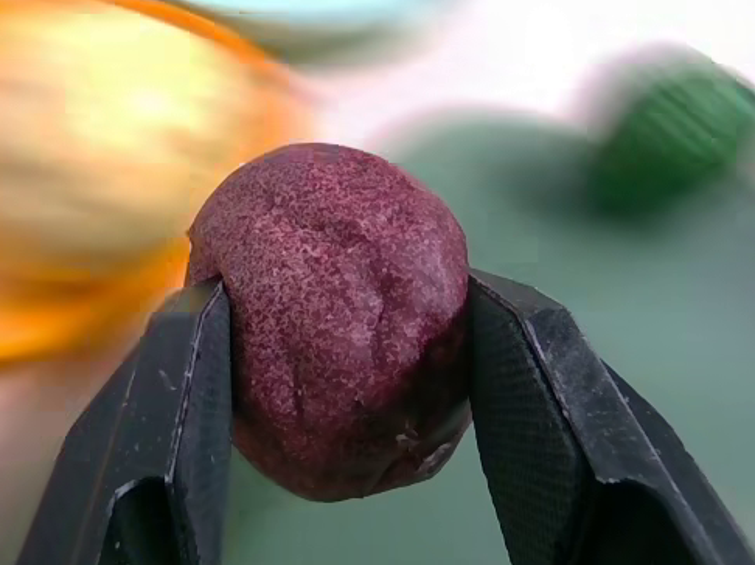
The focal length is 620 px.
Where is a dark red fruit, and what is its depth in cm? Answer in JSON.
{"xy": [337, 315], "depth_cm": 8.9}
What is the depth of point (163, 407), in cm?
6.7
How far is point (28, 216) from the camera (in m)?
0.148
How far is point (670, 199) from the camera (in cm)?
19.8
